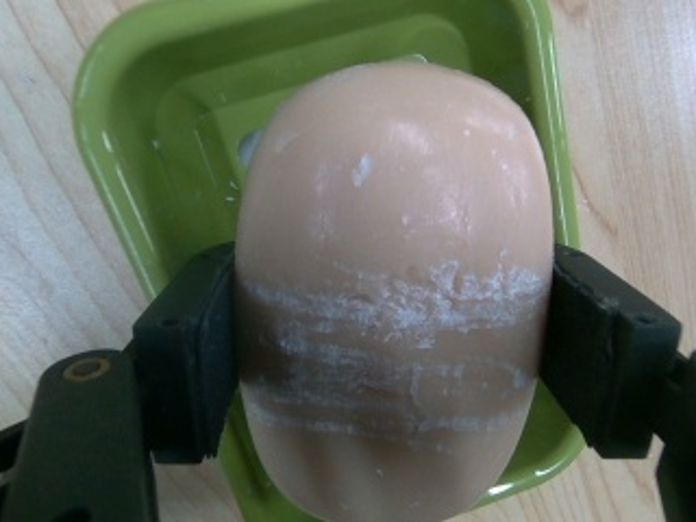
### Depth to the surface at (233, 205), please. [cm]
11.9 cm

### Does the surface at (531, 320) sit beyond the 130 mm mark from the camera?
no

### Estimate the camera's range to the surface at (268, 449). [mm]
90 mm

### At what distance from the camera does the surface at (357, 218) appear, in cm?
7.1 cm

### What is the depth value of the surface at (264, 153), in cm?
7.8 cm

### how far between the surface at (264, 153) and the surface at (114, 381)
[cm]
4.1 cm

